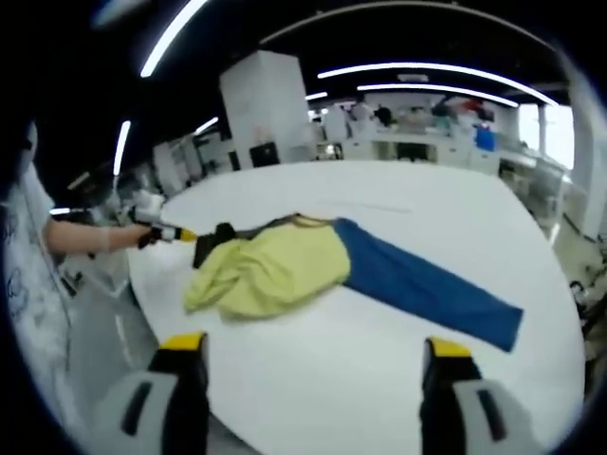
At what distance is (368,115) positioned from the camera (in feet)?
12.51

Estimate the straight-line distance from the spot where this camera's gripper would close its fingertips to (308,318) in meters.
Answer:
0.17

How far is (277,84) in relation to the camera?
90.61 inches

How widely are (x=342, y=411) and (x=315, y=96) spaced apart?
250.24 inches

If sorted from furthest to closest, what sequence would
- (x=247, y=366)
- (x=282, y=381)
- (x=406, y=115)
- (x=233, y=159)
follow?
(x=406, y=115), (x=233, y=159), (x=247, y=366), (x=282, y=381)

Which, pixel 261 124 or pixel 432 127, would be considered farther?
pixel 432 127

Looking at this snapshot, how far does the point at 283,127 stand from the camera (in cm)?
264.2

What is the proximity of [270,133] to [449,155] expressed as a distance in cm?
242.0

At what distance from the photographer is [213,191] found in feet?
3.85

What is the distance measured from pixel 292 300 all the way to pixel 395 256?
20.6 centimetres

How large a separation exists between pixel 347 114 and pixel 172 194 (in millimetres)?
4815

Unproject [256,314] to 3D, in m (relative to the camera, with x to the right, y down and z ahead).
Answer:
(-0.087, 0.110, 0.290)

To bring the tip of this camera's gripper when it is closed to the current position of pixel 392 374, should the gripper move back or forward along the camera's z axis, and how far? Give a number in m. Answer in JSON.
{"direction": "forward", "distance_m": 0.058}

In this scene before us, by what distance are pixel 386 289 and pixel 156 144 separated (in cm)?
602.9

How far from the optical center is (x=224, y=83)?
2.32m

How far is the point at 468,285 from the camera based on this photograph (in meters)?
0.26

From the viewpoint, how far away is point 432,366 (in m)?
0.07

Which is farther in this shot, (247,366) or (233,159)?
(233,159)

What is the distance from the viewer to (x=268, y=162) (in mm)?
2662

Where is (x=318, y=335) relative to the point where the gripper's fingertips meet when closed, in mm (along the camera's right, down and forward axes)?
(-3, 71, 128)

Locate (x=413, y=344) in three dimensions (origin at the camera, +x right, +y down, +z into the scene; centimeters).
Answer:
(13.1, 13.0, 21.0)

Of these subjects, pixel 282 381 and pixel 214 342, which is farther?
pixel 214 342

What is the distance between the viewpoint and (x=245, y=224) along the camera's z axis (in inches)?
23.84

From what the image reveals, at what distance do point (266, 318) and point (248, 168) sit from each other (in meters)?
3.30

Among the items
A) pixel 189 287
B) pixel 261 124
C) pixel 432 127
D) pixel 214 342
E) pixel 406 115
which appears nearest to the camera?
pixel 214 342

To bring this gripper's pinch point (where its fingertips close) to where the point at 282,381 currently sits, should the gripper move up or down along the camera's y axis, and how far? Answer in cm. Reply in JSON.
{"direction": "down", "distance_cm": 11.6}

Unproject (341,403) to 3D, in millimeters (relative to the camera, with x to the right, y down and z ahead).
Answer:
(33, 179, 169)
